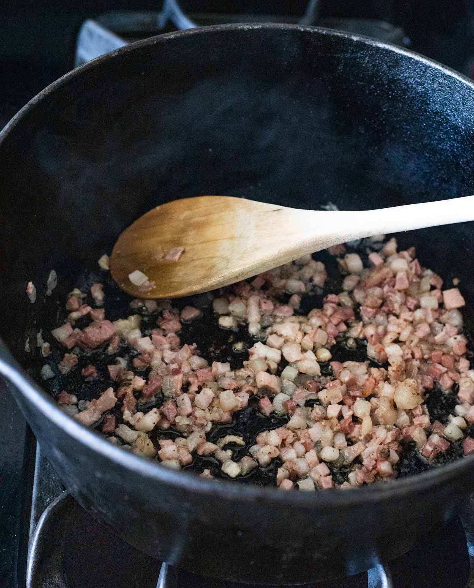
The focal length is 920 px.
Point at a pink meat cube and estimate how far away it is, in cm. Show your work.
Pixel: (96, 334)
Edge pixels: (79, 343), (113, 326)
Span in the image = sqrt((113 - 79)^2 + (343 - 326)^2) = 38 px
Actual span ≈ 1.7 cm
Distance = focal length * actual span / span in the image = 920 * 1.7 / 38 = 41.2 cm
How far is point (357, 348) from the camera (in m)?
0.420
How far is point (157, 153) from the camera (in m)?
0.440
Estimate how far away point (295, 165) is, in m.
0.459
